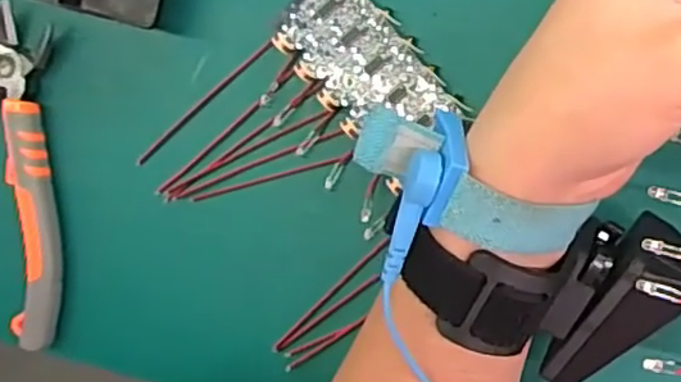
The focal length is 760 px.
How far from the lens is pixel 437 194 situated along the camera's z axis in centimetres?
21.3

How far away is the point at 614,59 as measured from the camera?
181 mm

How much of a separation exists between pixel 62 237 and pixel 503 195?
0.25 metres

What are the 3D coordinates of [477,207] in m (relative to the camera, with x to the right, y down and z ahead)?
(0.039, 0.004, 0.209)

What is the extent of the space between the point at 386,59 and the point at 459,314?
0.419 feet

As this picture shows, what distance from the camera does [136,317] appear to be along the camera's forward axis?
1.359 feet

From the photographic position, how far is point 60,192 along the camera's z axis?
0.39 metres

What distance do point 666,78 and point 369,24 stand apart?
0.16 metres

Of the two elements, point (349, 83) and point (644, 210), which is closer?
point (644, 210)

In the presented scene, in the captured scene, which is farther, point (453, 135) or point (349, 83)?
point (349, 83)

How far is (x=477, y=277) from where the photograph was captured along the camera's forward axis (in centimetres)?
22.4

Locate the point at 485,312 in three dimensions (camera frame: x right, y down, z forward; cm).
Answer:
(4.4, 3.7, 22.7)

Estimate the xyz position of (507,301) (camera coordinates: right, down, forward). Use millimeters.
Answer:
(50, 33, 224)

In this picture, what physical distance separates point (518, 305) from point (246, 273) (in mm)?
237

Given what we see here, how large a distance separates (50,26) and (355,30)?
0.15 metres

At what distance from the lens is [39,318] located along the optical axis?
38.5 centimetres

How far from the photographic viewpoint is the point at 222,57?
1.179ft

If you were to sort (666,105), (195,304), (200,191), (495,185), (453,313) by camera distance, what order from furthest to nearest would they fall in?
(195,304) → (200,191) → (453,313) → (495,185) → (666,105)

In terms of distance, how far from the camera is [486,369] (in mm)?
257

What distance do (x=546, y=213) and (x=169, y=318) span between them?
0.861ft

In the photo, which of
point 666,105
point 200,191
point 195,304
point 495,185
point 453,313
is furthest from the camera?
point 195,304

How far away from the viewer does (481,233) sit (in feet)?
0.70

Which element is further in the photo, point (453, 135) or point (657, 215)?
point (657, 215)
